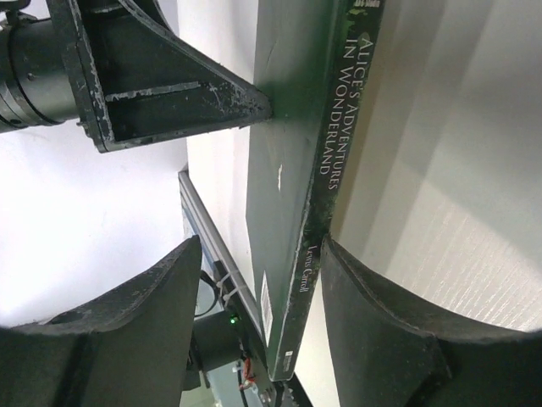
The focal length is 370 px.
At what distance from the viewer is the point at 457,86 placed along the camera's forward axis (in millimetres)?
128

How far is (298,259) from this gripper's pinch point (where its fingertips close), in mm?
17

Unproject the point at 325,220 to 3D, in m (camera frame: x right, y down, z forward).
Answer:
(0.021, 0.006, 0.139)

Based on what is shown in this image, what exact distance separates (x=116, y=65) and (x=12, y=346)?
0.165m

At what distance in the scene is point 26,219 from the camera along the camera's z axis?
0.580 metres

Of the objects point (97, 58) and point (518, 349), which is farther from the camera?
point (97, 58)

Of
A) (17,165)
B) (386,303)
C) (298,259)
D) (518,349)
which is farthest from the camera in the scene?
(17,165)

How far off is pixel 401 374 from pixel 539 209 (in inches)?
3.22

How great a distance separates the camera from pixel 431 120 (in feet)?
0.465

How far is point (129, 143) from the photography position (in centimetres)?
17.8

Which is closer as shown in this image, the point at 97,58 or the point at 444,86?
the point at 444,86

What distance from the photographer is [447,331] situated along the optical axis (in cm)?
6.2

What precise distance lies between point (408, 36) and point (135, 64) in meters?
0.125

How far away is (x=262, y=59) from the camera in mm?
207

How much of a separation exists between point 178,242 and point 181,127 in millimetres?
606

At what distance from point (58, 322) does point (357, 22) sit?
0.103m

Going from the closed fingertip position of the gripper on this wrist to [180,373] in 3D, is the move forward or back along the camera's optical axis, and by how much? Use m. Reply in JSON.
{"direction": "back", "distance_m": 0.035}

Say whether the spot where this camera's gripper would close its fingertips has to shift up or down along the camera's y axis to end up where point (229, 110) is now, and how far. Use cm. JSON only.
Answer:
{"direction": "up", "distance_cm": 6.5}

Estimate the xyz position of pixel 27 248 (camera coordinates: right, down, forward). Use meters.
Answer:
(-0.418, 0.076, 0.612)

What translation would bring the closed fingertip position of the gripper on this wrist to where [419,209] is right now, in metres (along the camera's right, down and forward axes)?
(0.068, -0.015, 0.008)

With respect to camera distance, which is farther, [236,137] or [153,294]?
[236,137]

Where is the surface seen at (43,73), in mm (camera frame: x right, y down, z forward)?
(-123, -70, 193)

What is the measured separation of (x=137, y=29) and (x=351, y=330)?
164 mm

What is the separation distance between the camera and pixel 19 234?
590mm

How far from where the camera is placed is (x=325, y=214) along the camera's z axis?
5.42 inches

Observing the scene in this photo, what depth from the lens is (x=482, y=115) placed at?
0.123m

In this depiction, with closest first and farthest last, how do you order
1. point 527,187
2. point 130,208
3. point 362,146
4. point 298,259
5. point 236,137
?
point 527,187 < point 298,259 < point 362,146 < point 236,137 < point 130,208
